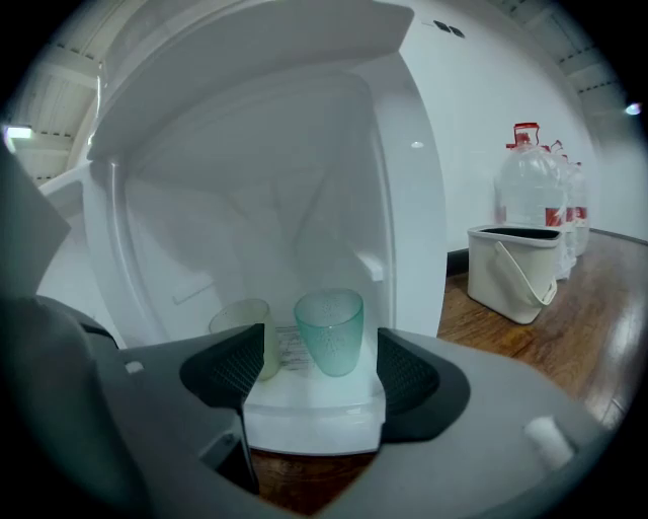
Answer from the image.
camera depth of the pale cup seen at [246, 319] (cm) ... 18.1
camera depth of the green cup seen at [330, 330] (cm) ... 13.9
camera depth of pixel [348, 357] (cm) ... 15.6
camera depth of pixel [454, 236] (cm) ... 45.1
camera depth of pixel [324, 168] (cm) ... 21.9
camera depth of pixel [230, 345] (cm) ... 5.6
